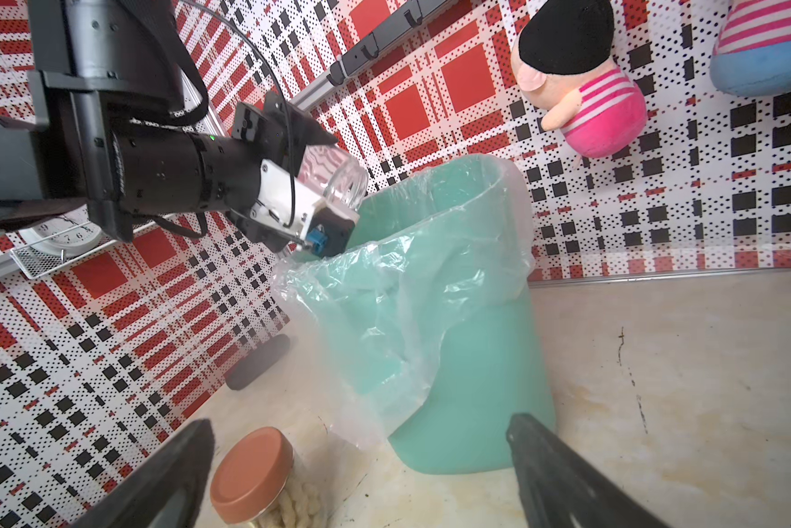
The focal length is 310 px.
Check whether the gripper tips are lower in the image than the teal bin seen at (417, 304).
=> Yes.
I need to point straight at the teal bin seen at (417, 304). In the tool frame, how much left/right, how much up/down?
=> Right: 4.1 centimeters / down: 3.2 centimeters.
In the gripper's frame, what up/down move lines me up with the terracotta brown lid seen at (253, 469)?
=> Down: 21.1 centimeters.
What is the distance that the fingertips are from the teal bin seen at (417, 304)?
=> 13.5 centimeters.
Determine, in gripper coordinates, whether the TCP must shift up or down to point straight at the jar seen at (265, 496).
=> Down.
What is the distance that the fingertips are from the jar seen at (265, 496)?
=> 25.5 centimeters.
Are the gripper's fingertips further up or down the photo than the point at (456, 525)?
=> Up.
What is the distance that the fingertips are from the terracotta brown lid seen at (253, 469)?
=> 26.6 centimeters.
